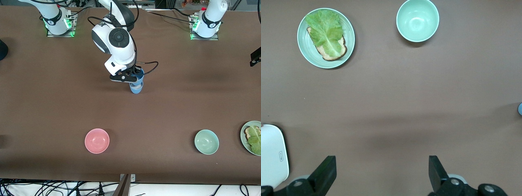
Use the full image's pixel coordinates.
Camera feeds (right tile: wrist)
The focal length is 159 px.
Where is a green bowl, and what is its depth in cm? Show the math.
Position in the image: (417, 19)
Edge pixels: (396, 21), (439, 21)
Span in pixels = 439 - 396 = 43 px
True span ≈ 13.9 cm
Distance = focal length * true span / span in pixels = 159 * 13.9 / 43 = 51.4 cm
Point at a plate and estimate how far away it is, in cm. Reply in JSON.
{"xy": [348, 49], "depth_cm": 55.7}
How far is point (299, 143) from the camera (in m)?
0.62
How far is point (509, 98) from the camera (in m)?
0.58
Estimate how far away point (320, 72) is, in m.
0.58
